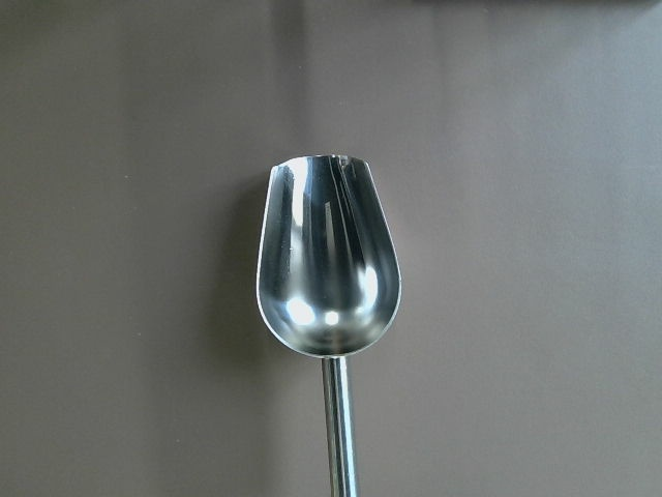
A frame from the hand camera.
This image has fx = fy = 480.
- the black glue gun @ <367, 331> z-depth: no black glue gun in this image
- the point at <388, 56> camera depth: 363 mm
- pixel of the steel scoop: <326, 260>
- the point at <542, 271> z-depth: 363 mm
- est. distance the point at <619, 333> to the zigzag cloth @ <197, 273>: zigzag cloth not visible
